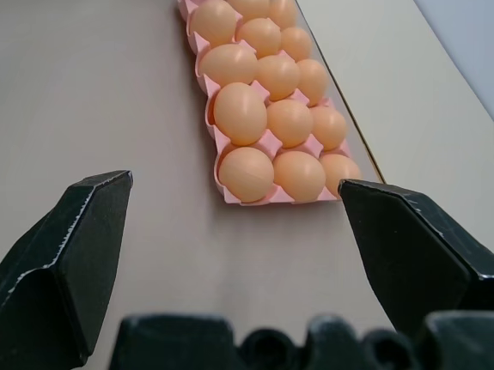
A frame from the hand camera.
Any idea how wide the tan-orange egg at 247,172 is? 3.6 cm
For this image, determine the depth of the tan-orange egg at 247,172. 22.0 cm
